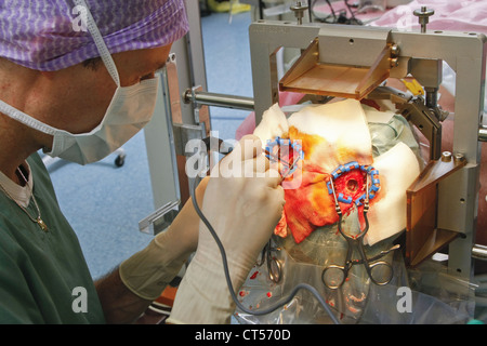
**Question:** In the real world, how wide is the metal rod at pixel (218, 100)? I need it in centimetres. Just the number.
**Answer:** 1.9

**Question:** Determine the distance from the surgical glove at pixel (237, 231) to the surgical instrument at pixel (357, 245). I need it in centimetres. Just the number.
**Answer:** 14.6

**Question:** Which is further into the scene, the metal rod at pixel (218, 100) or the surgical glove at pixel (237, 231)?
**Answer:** metal rod

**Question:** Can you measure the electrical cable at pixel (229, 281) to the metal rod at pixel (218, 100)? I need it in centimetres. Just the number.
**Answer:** 42.3

